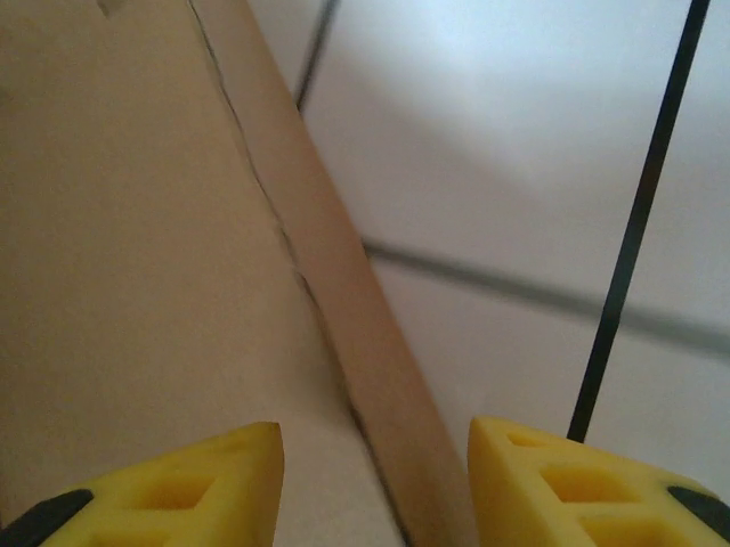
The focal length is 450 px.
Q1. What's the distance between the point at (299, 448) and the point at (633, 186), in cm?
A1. 10.8

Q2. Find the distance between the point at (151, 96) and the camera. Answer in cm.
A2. 15.0

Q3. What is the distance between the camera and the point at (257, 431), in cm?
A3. 8.4

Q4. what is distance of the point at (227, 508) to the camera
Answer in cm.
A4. 6.2

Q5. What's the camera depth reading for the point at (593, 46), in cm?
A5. 11.4

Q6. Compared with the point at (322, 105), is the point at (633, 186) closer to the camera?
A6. yes

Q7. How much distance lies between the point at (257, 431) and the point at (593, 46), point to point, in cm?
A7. 12.2

